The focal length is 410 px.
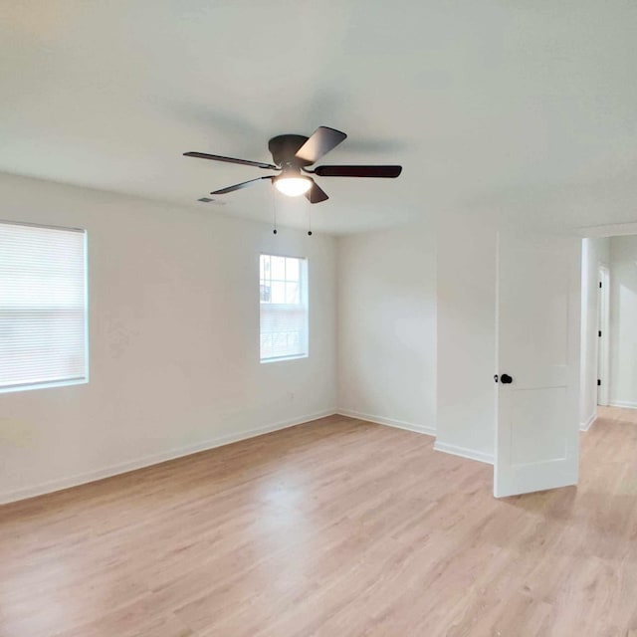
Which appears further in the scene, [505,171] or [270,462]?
[270,462]

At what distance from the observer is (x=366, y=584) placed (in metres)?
2.19

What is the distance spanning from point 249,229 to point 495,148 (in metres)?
2.88

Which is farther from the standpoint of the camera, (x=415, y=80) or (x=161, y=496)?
(x=161, y=496)

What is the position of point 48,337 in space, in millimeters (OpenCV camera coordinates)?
(-2213, 159, 3334)

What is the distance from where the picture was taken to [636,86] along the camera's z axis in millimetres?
1762

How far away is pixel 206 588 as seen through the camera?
7.08ft

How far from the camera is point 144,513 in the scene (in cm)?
297

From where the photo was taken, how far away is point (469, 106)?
6.49 feet

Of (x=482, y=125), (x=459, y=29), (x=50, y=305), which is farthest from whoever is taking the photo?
(x=50, y=305)

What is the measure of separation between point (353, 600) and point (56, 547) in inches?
73.4

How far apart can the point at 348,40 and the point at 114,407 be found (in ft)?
11.3

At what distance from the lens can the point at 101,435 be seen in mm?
3586

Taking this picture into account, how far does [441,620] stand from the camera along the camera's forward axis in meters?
1.94

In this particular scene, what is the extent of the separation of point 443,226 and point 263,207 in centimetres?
187

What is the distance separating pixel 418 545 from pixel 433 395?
238 cm

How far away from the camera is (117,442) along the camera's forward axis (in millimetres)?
3689

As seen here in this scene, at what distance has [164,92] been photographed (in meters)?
1.87

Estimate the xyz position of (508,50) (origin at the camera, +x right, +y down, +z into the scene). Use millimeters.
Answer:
(718, -1016, 1541)

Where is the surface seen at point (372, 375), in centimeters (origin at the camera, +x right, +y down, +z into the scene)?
(72, 76, 539)

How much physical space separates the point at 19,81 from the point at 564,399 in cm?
409

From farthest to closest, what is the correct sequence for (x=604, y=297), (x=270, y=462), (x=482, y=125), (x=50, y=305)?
(x=604, y=297), (x=270, y=462), (x=50, y=305), (x=482, y=125)

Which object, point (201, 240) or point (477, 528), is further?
point (201, 240)
